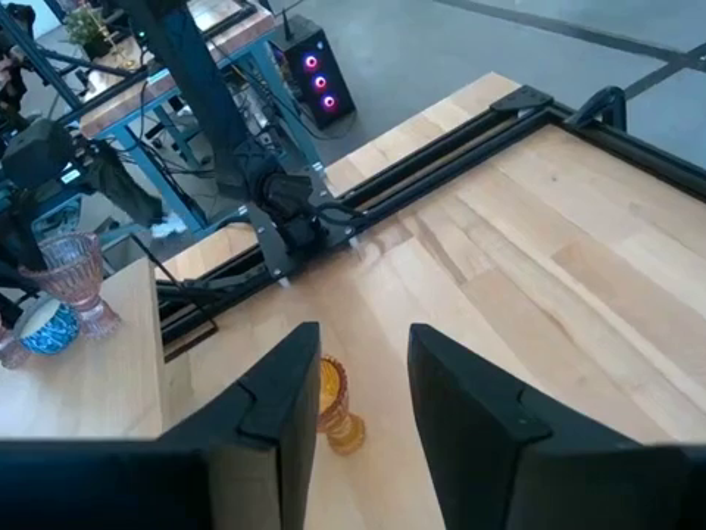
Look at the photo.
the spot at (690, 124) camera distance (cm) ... 180.5
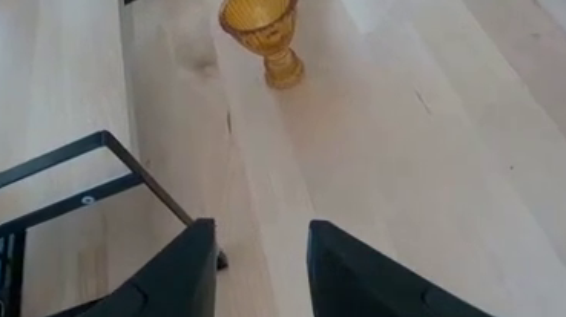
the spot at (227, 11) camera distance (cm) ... 42.5
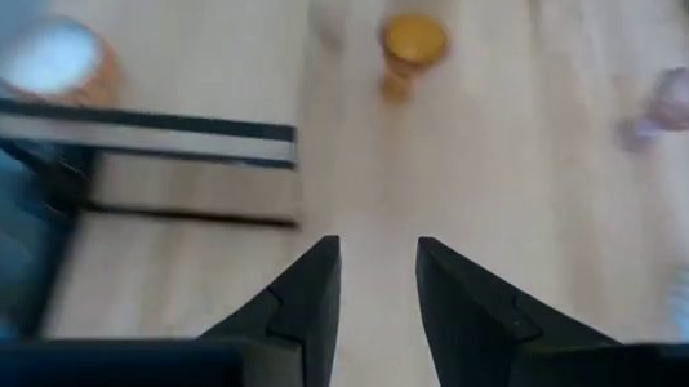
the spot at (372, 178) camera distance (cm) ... 44.1
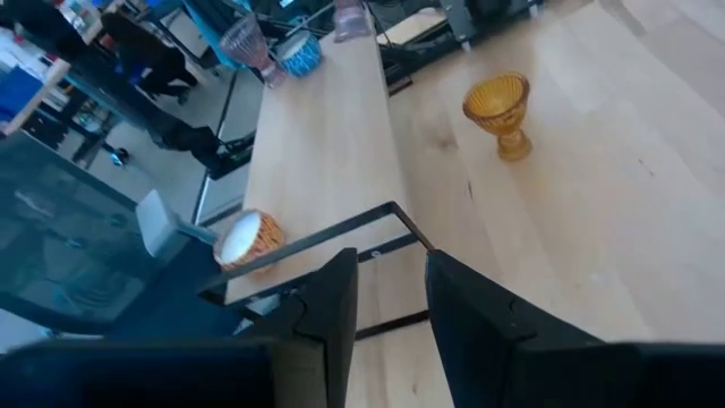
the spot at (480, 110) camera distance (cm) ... 39.6
